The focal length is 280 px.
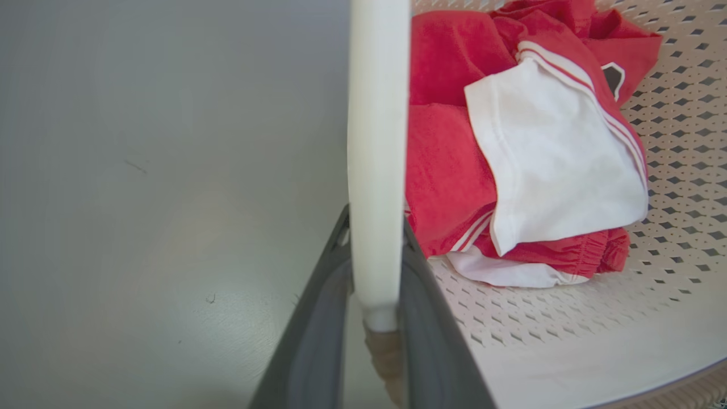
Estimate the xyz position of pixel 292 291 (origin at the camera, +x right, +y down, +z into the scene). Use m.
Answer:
(-0.067, 0.094, 0.267)

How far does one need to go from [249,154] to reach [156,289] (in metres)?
0.14

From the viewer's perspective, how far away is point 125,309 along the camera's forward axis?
0.22m

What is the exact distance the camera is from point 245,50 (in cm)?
22.8

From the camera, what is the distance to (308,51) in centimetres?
24.3

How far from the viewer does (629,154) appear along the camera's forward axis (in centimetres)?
15.0

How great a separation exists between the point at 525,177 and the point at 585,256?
3.13 inches

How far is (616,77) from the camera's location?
167mm

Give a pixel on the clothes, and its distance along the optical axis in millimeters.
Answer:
(544, 170), 142 millimeters

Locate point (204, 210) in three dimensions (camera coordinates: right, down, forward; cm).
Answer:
(-13.5, 1.3, 23.4)

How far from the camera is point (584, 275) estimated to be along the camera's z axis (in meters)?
0.17

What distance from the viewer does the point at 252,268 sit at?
0.25 meters

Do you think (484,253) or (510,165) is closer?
(510,165)

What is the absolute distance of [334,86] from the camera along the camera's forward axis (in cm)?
25.3

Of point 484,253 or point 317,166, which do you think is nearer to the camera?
point 484,253

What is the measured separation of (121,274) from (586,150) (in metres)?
0.34

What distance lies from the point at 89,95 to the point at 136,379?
242 millimetres

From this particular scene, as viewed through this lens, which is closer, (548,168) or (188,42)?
(548,168)
